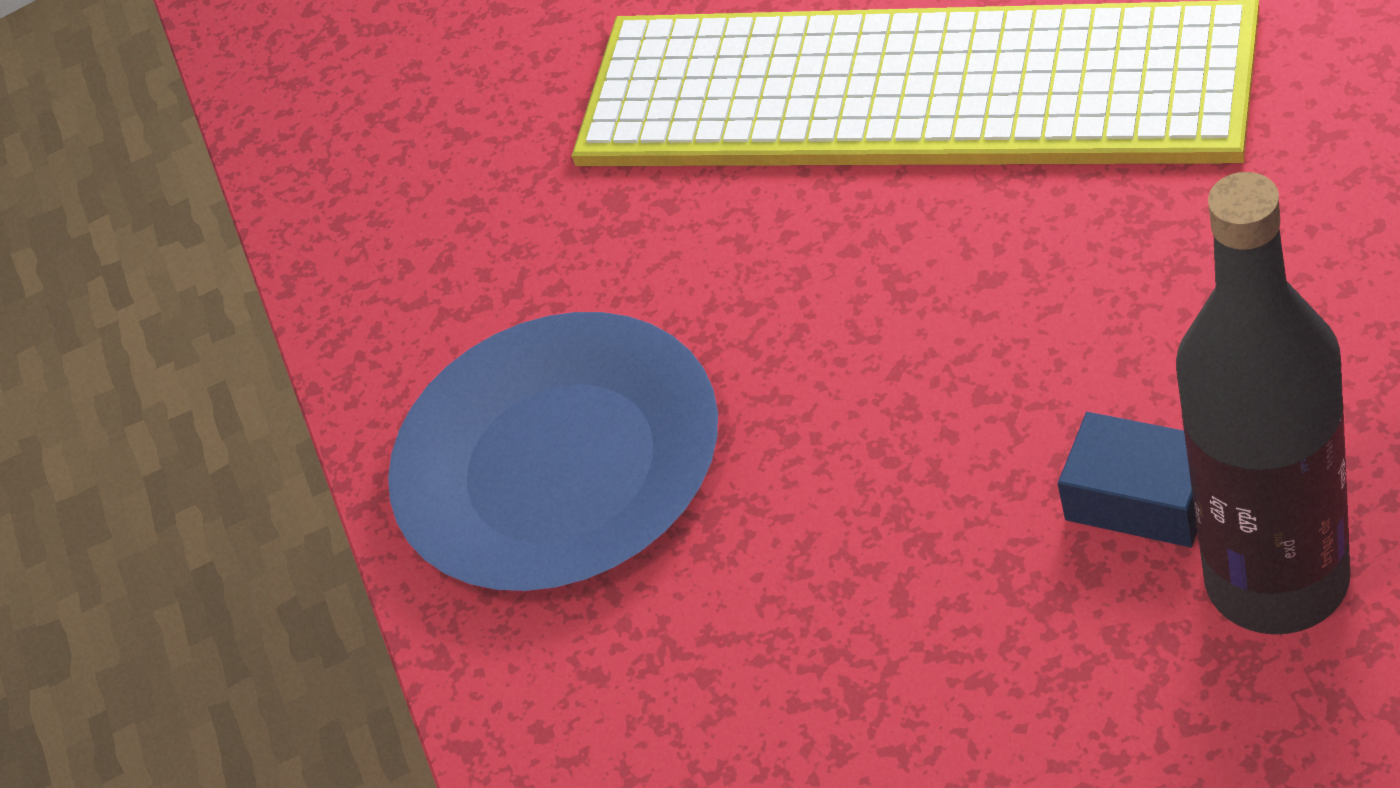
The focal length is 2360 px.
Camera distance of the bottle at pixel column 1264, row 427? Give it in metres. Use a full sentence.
Looking through the camera, the bottle at pixel column 1264, row 427 is about 1.09 m away.

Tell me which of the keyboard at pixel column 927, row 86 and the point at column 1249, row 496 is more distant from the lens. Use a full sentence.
Depth comparison of the keyboard at pixel column 927, row 86 and the point at column 1249, row 496: the farther is the keyboard at pixel column 927, row 86.

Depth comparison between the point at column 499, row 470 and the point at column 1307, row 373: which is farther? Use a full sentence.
For the point at column 499, row 470 versus the point at column 1307, row 373, the deeper object is the point at column 499, row 470.

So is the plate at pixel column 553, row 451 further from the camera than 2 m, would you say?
No.

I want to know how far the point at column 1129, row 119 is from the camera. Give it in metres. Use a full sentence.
Judging by eye, the point at column 1129, row 119 is 1.45 m from the camera.

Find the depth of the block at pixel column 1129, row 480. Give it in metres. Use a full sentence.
The block at pixel column 1129, row 480 is at a depth of 1.27 m.

